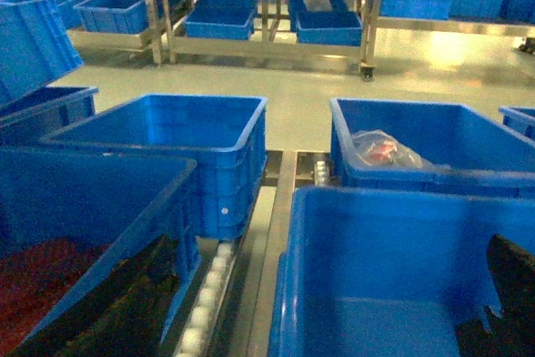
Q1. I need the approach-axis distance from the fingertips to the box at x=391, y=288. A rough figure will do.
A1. ~26 cm

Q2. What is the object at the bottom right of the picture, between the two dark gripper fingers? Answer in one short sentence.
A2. It is a blue plastic bin.

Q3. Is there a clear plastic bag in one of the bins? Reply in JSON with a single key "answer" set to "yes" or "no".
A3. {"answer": "yes"}

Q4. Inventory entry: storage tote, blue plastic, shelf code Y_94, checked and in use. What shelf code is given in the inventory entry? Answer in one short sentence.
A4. The shelf code is Y_94.

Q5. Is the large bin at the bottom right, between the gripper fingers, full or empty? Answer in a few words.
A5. It looks empty.

